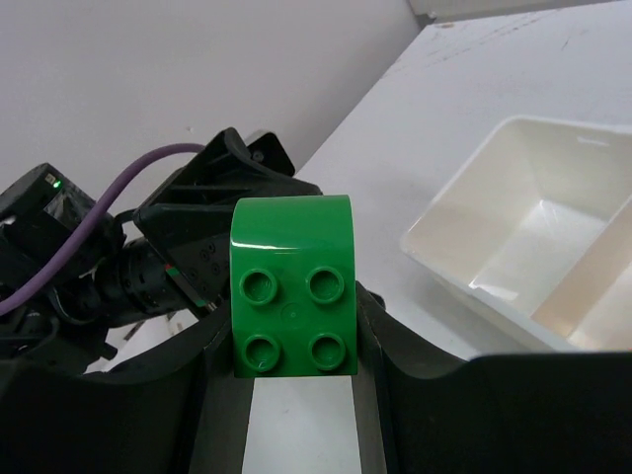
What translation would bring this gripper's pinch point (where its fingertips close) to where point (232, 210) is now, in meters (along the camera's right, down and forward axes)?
(-0.032, -0.032, 0.020)

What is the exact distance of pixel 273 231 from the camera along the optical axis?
0.335 feet

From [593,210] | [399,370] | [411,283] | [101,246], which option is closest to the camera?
[399,370]

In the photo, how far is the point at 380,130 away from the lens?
590 millimetres

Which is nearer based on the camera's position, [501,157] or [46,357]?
[46,357]

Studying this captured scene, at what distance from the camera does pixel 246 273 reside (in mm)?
98

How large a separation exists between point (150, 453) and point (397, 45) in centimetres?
83.8

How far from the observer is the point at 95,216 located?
210mm

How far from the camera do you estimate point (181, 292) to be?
215 mm

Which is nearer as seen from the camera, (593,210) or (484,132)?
(593,210)

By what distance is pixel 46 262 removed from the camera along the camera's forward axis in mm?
205

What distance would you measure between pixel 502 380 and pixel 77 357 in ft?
0.940

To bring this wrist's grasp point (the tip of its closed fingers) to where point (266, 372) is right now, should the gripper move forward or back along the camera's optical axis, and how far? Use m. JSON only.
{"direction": "back", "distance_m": 0.049}

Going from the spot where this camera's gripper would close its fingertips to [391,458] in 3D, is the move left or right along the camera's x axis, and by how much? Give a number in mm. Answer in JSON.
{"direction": "right", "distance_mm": 18}

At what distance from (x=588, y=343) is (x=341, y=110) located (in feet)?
1.992

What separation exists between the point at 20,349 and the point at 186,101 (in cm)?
48.5

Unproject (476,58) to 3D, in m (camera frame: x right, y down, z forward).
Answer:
(0.222, -0.253, 0.541)

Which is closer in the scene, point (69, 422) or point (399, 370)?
point (69, 422)

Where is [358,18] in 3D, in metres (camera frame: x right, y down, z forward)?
(0.075, -0.404, 0.707)

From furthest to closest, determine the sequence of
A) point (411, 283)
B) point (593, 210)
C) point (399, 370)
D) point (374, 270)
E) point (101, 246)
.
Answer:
point (374, 270), point (411, 283), point (593, 210), point (101, 246), point (399, 370)

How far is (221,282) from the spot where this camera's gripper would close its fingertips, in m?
0.069

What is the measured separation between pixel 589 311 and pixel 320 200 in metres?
0.258

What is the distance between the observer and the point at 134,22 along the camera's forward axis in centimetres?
55.0

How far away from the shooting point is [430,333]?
13.69 inches

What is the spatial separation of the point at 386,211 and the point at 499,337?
211 mm

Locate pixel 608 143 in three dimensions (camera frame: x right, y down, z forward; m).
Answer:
(0.189, -0.063, 0.251)

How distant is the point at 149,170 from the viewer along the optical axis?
2.085 feet
